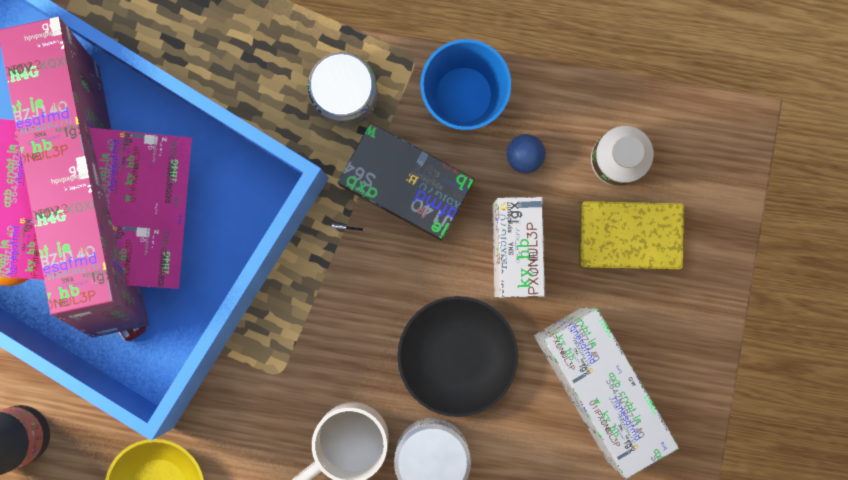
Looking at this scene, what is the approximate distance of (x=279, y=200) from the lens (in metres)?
2.130

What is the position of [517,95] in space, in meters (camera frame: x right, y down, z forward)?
(0.095, -0.147, 2.137)

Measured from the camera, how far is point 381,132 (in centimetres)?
206.5

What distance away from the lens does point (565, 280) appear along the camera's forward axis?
213.2 cm

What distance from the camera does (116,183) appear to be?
77.37 inches

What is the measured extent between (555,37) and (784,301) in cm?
49.2

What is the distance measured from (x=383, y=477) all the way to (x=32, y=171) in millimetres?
495

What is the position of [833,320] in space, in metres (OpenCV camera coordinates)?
(0.576, 0.113, 2.945)

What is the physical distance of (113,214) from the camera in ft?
6.449

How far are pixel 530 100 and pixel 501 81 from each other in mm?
84

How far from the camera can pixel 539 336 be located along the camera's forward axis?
6.718 feet

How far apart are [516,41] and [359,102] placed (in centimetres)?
95.4

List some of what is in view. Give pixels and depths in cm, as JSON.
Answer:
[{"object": "box", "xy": [68, 177], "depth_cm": 189.1}]

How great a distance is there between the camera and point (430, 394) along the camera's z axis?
6.945 feet

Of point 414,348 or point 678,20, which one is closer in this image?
point 414,348

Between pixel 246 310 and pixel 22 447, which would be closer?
pixel 22 447

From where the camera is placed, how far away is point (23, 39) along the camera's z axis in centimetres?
191.2

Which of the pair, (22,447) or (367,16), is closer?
(22,447)
